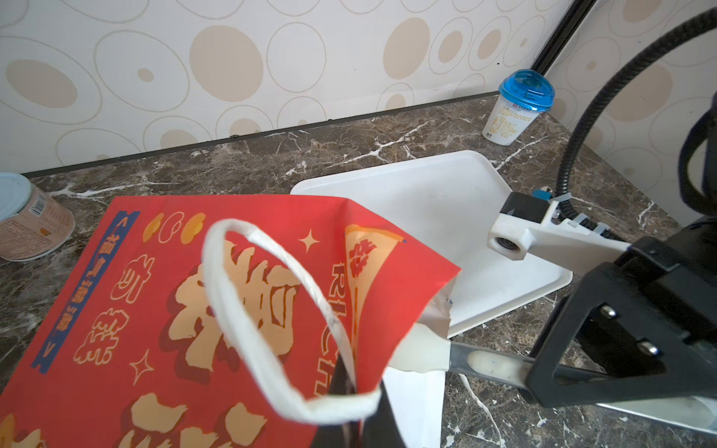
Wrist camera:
> If the image is split into two equal columns numbered 0 and 1 from the left, which holds the blue-lidded cup located at (526, 98), column 1 or column 0?
column 1
> Is the right half of the image free of the blue-lidded cup located at (526, 98)?
no
